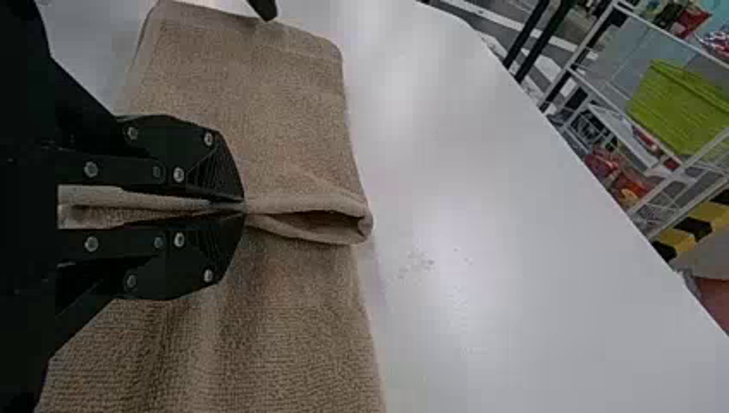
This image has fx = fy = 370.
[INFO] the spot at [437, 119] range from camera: 17 in.
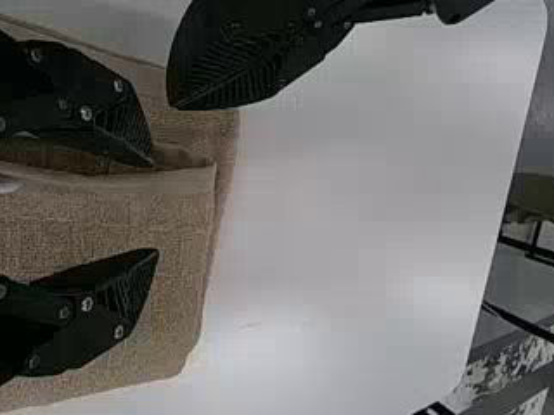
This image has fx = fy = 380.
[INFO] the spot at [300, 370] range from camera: 16 in.
